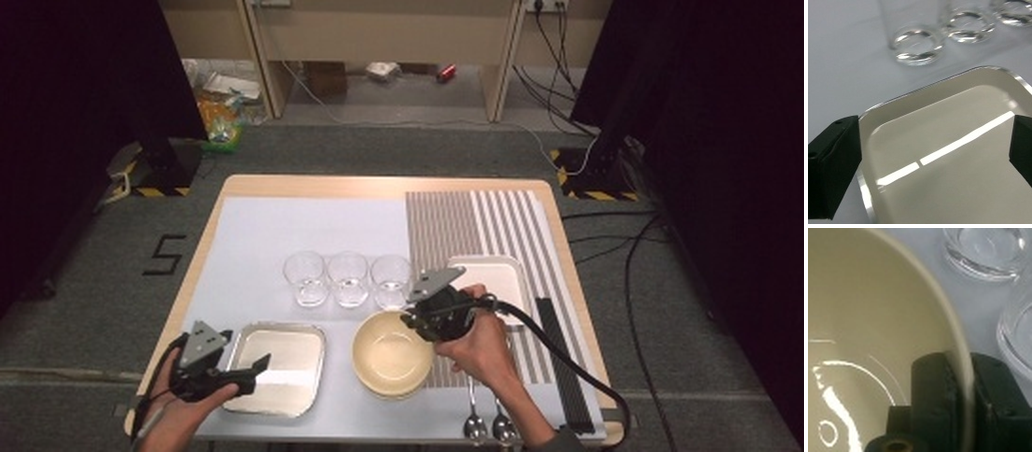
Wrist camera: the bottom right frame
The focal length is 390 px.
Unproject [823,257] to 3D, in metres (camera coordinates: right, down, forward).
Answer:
(-0.032, -0.027, 0.129)

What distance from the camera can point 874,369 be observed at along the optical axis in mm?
161

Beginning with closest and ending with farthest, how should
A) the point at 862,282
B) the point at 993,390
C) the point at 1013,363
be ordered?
the point at 993,390
the point at 862,282
the point at 1013,363

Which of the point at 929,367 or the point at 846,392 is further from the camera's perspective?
the point at 846,392

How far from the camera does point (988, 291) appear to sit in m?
0.251

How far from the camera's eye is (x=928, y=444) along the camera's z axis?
73mm

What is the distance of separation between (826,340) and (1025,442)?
0.357ft

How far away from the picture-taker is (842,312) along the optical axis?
5.94 inches

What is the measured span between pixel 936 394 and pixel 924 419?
1.0 cm

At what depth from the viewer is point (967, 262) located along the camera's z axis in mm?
251

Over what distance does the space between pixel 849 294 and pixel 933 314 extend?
0.045 meters

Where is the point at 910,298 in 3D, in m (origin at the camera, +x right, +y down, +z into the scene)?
(-0.003, -0.013, 0.119)

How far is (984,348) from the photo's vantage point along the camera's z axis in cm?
23.3

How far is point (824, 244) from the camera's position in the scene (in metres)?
0.124

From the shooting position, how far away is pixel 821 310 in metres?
0.153

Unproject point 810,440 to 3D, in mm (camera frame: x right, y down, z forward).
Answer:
(-46, 42, 161)

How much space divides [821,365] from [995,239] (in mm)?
157

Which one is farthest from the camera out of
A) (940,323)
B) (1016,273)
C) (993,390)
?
(1016,273)

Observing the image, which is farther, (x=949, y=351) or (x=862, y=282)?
(x=862, y=282)

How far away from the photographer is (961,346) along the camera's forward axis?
9.5 cm

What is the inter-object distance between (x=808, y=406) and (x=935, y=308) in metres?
0.085

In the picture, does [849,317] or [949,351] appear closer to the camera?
[949,351]

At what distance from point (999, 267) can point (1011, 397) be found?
180 millimetres
